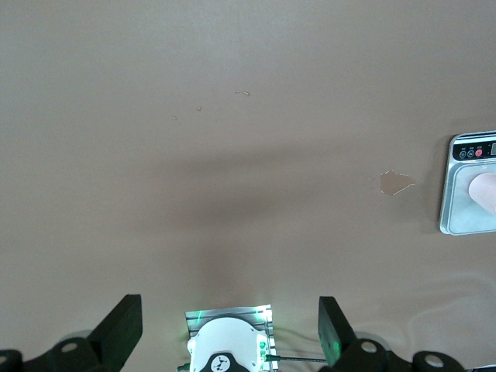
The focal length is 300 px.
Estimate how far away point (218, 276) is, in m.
0.65
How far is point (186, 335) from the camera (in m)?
0.70
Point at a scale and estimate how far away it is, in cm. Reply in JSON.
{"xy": [469, 198], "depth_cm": 56.3}
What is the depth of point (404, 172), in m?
0.57
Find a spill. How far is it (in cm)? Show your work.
Location: (393, 182)
Opposite edges: (381, 188), (406, 175)
Size in the image = sqrt((406 - 381)^2 + (188 - 175)^2) = 28 px
Physical size: about 5.4 cm
Depth = focal length * physical size / size in the image = 300 * 5.4 / 28 = 57.9 cm
